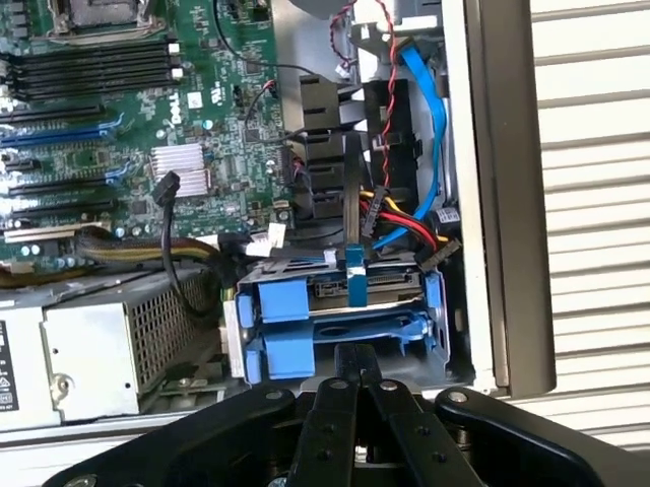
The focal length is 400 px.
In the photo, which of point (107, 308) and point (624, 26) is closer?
point (107, 308)

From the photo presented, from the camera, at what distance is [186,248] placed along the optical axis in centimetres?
28.6

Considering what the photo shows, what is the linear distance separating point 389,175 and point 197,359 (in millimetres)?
180

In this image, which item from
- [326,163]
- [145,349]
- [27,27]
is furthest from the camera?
[27,27]

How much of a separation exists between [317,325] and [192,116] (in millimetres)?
217

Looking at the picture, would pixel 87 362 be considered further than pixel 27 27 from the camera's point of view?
No

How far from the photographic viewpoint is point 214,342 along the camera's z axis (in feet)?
0.992

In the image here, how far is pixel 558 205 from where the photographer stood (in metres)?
0.384

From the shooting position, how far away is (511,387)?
212 millimetres

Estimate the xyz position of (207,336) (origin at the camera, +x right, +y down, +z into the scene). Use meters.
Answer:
(-0.093, 0.070, 0.317)

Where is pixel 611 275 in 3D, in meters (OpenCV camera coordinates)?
(0.281, 0.027, 0.387)

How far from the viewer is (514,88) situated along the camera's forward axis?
203 millimetres

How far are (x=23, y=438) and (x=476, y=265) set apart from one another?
26.2 centimetres

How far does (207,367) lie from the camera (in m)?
0.247

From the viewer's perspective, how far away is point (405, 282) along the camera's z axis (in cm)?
22.9

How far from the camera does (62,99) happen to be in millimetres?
348

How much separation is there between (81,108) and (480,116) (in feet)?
1.083

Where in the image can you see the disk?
(340, 292)
